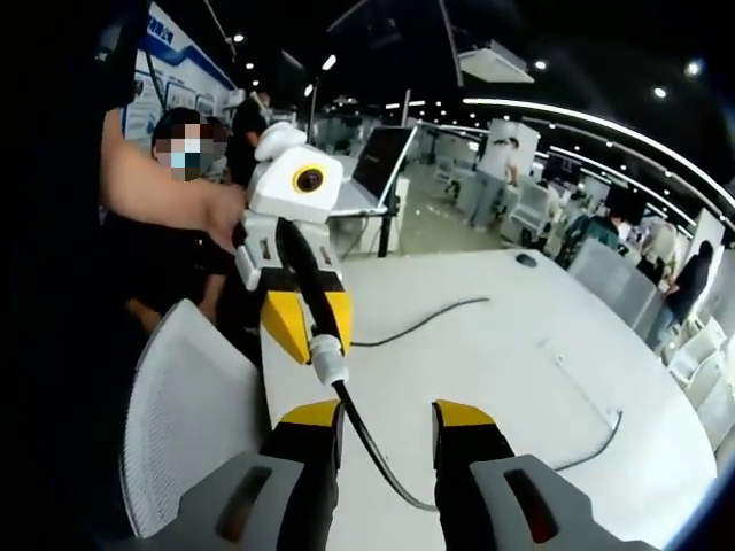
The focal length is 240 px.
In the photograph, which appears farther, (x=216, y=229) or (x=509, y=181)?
(x=509, y=181)

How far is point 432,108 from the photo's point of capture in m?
4.321

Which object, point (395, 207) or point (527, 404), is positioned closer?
point (527, 404)

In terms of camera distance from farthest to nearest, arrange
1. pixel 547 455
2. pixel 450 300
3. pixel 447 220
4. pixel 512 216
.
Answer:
pixel 447 220 > pixel 512 216 > pixel 450 300 > pixel 547 455

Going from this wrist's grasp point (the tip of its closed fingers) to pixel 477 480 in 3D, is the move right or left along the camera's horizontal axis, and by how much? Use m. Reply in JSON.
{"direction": "right", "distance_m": 0.022}

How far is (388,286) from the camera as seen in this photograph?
0.602 meters

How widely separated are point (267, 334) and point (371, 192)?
0.476 m

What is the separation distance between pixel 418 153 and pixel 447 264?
498.7 cm

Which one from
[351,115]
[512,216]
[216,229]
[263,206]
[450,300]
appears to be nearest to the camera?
[263,206]

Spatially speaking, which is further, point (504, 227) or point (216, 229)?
point (504, 227)

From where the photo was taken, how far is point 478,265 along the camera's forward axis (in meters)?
0.771

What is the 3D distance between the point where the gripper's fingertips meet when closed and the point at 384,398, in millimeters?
251

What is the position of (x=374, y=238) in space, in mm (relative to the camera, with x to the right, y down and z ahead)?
(-40, -428, 2198)

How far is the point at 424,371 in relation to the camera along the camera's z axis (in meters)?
0.402

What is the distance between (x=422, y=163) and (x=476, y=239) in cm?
265.0

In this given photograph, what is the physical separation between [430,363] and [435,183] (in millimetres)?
4700

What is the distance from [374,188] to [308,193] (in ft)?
1.685

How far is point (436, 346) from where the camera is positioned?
0.456 metres

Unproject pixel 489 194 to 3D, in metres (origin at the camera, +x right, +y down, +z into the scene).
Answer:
(1.580, -1.294, 3.053)

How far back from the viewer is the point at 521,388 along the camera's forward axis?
377mm

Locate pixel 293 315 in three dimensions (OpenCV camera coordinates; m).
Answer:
(-0.054, 0.019, 0.144)

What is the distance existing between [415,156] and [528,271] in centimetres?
490.2

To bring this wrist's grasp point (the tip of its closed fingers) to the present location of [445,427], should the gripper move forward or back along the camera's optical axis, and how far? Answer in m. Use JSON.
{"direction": "back", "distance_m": 0.049}

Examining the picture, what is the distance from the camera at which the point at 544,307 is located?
0.620 meters

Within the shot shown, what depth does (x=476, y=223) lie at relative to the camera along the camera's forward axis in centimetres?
339.3

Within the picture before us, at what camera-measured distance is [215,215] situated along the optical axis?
21.1 centimetres

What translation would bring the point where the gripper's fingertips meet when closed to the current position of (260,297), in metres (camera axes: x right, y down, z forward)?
(-0.085, -0.053, 0.025)
